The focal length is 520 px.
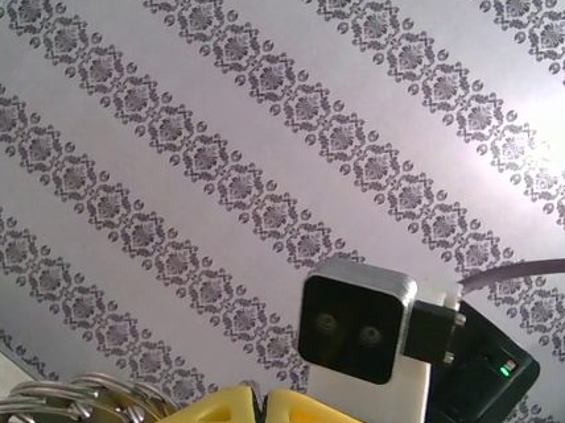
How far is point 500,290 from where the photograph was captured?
2.317 ft

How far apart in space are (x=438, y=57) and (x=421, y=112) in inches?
2.85

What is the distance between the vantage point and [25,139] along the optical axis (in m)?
0.68

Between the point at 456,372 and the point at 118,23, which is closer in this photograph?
the point at 456,372

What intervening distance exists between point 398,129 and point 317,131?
10.4 centimetres

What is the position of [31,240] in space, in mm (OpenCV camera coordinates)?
(-344, 40, 690)

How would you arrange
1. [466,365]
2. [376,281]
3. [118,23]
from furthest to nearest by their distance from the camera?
1. [118,23]
2. [466,365]
3. [376,281]

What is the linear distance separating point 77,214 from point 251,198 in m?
0.24

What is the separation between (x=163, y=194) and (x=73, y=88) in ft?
0.60

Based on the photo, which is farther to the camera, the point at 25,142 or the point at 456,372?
the point at 25,142

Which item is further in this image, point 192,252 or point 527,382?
point 192,252

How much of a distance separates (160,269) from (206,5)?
13.80 inches

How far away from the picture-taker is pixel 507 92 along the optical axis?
0.68 meters

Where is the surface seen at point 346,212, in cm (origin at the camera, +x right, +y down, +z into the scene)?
(8.4, 0.2, 69.3)

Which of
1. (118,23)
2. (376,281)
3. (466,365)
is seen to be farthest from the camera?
(118,23)

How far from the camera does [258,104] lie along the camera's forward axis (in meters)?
0.68

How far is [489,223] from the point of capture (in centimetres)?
69.6

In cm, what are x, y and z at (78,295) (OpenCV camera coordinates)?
(-28.1, 11.6, 69.6)

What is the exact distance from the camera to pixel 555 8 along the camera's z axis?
67.5 centimetres

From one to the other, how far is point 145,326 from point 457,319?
56.5cm

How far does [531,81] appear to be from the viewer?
0.68 metres

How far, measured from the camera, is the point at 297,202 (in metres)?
0.69

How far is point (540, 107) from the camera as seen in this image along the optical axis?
68.5 cm
